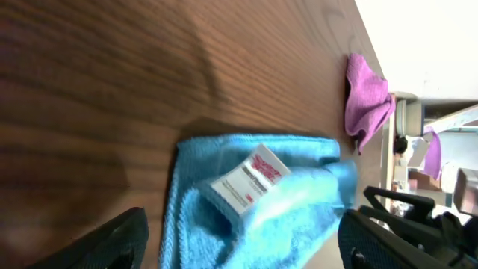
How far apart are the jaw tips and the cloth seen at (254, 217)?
Something like 2.4 centimeters.
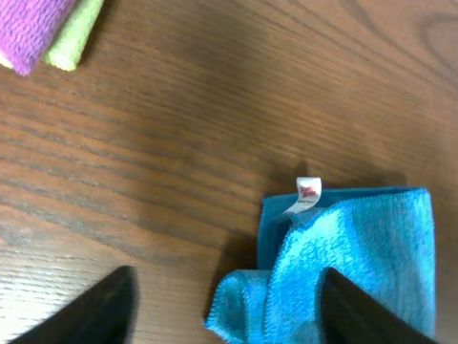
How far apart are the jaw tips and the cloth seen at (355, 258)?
Something like 14.6 centimeters.
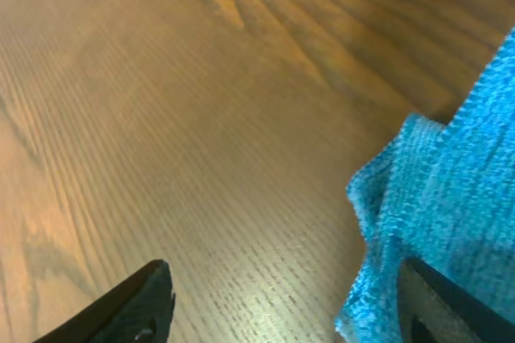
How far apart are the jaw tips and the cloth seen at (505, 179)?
Something like 7.2 centimeters.
